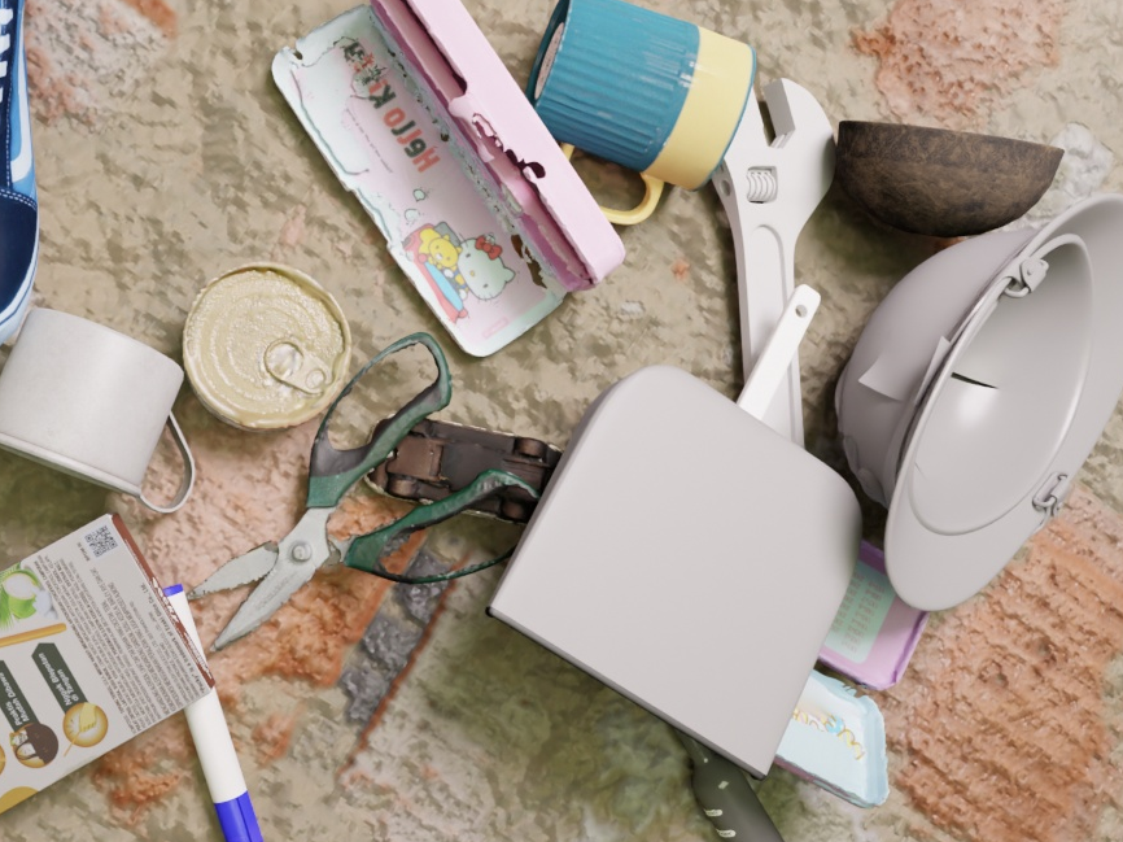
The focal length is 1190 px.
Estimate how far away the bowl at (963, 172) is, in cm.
68.2
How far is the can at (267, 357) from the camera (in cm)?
62.4
